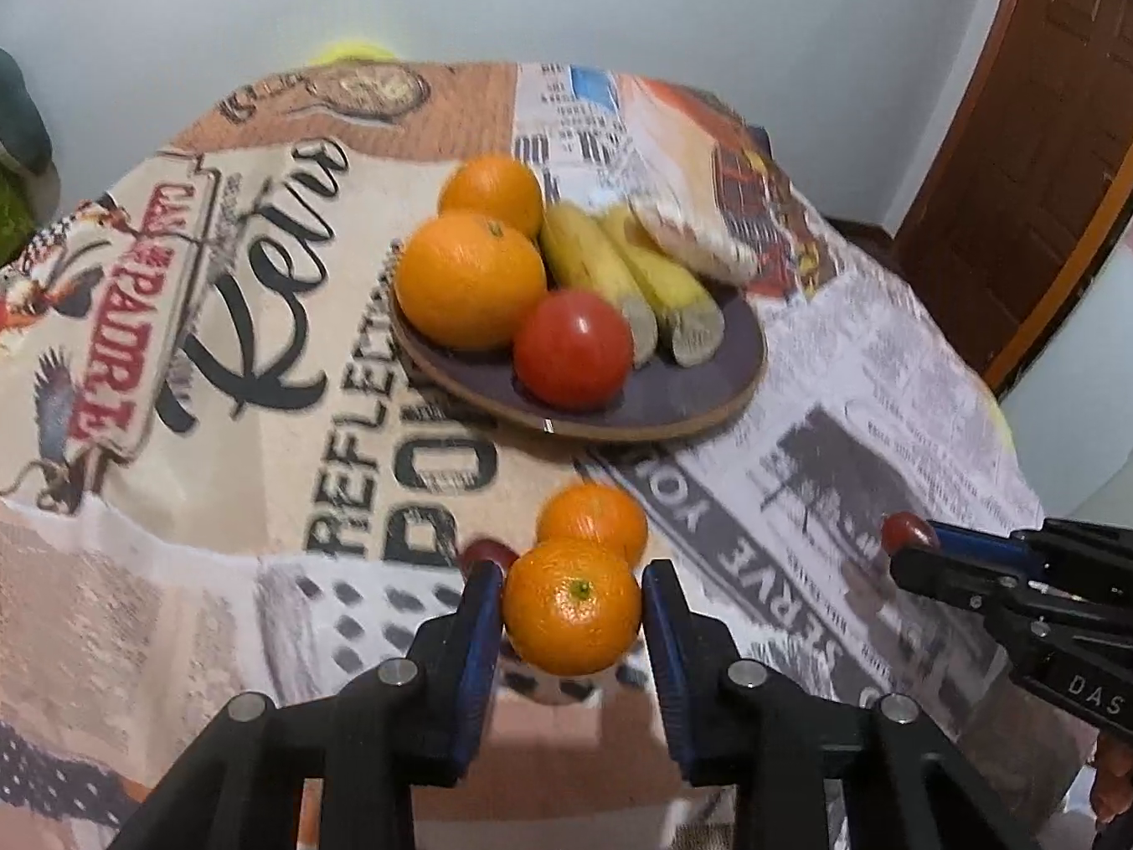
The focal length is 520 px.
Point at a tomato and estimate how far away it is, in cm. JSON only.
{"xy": [572, 348], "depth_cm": 19.3}
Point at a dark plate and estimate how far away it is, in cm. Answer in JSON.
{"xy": [665, 401], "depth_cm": 22.9}
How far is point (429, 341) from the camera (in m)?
0.21
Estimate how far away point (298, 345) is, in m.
0.22
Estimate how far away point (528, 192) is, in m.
0.25
